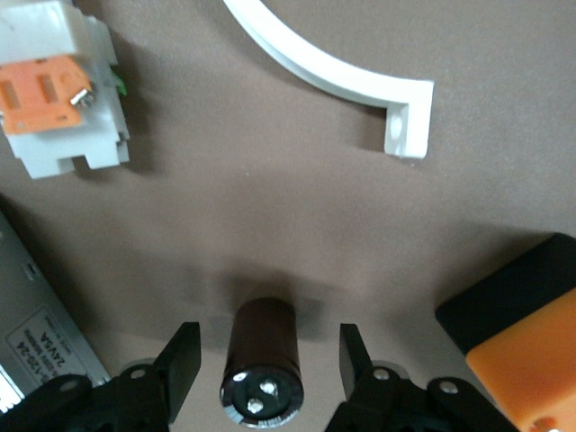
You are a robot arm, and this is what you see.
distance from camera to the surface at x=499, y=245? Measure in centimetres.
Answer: 15.4 centimetres.
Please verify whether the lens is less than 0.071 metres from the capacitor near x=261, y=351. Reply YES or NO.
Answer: NO.
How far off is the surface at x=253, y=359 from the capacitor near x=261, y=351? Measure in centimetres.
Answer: 0.4 centimetres.
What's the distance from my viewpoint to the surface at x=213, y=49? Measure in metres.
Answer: 0.126 metres.
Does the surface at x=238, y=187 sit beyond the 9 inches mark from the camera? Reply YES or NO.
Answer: NO.
